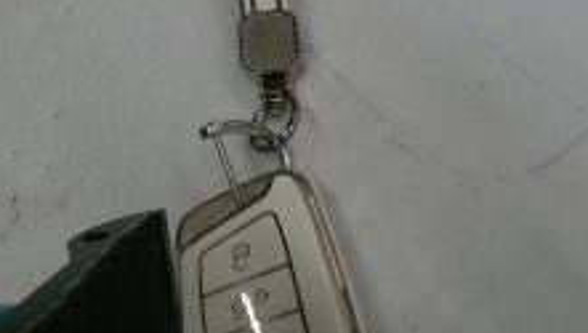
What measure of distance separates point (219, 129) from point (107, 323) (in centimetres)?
8.9

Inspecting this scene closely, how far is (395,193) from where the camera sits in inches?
5.69

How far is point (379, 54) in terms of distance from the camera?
0.16 m

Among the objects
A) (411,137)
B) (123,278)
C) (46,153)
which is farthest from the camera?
(46,153)

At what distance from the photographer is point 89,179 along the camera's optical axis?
0.542ft

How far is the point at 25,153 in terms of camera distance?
17.3 centimetres

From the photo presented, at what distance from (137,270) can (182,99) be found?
0.09m

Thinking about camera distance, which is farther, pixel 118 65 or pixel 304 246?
pixel 118 65

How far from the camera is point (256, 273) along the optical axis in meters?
0.13

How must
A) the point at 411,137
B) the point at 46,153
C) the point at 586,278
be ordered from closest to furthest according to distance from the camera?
the point at 586,278 → the point at 411,137 → the point at 46,153

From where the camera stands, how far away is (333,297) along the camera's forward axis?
121 millimetres

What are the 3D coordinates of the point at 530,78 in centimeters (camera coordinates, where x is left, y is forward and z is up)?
(-6.3, 14.9, 2.4)

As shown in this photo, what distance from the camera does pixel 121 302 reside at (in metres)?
0.08

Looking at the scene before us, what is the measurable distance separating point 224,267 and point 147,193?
0.134ft

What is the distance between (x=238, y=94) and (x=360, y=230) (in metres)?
0.05

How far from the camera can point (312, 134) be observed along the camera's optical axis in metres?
0.16

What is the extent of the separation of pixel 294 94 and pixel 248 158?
0.071 feet

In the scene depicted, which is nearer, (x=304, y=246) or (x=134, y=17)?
(x=304, y=246)

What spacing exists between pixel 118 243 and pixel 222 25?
107 mm

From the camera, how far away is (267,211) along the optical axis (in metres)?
0.13

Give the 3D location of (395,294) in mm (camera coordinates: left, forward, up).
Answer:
(-24, 134, -30)

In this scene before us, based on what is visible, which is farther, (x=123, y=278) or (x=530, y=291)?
(x=530, y=291)

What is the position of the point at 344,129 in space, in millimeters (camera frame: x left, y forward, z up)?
(-14, 155, 10)
